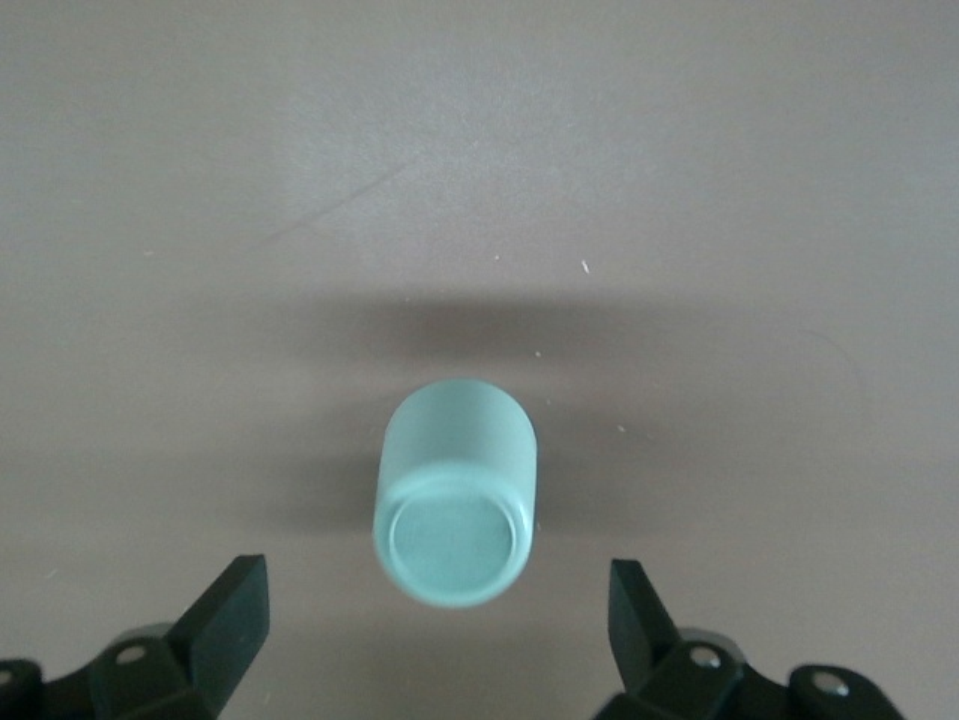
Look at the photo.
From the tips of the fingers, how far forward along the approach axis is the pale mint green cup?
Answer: 3.8 cm.
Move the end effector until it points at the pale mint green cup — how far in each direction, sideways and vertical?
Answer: 0.2 cm right / 2.1 cm up.
